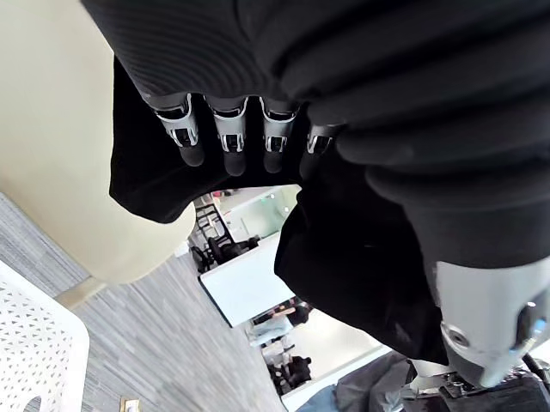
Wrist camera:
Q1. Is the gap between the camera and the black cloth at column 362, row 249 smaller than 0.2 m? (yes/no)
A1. Yes.

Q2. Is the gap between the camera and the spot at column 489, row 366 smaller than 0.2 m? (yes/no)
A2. Yes.

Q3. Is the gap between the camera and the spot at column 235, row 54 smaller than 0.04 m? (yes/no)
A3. No.

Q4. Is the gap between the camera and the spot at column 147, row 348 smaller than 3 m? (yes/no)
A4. Yes.

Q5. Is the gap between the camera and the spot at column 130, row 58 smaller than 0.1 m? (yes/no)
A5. Yes.

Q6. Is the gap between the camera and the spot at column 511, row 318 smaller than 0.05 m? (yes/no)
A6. No.

